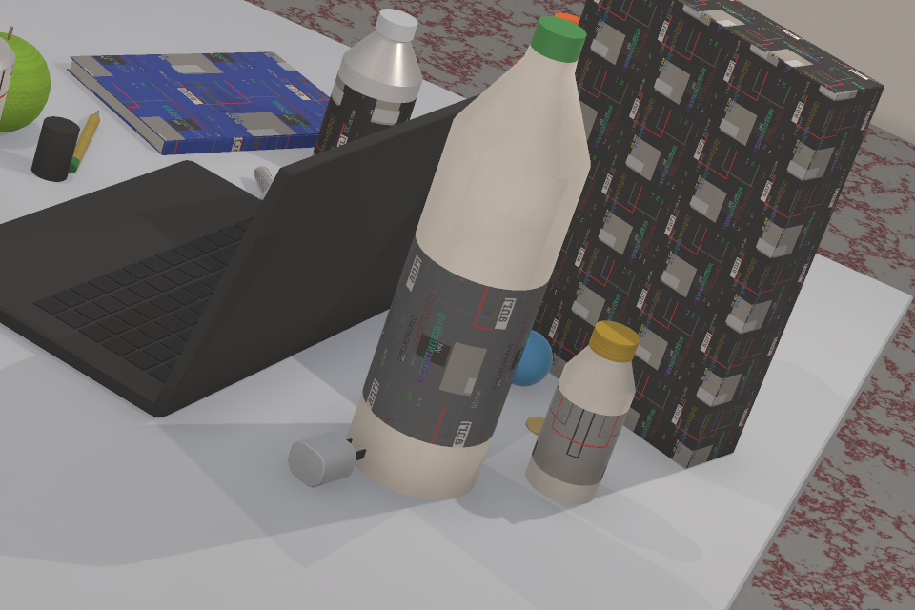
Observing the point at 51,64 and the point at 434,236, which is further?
the point at 51,64

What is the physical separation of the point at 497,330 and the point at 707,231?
0.22 m

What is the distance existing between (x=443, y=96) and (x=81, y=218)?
516mm

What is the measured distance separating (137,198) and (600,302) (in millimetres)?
340

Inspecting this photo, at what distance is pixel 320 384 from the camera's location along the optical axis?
1757 millimetres

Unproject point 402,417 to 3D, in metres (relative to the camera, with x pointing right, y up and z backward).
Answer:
(-0.034, -0.070, -1.646)

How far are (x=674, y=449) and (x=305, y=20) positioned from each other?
3.06 meters

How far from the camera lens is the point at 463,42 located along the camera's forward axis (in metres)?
4.93

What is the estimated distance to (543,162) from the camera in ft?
5.15

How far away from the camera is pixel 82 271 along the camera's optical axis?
1768 mm

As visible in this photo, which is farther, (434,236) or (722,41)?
(722,41)

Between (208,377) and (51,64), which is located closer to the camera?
(208,377)

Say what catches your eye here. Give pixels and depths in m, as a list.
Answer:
- bottle [476,274]: 1.596 m
- charger [323,458]: 1.626 m

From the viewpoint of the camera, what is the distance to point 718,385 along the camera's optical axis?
1.78 m

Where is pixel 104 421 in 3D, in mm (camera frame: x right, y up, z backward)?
(-218, -72, -1631)

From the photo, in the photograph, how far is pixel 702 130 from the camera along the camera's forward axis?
175.6 centimetres

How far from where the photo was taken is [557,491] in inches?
67.48

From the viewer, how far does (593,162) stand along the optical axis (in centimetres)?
182.0
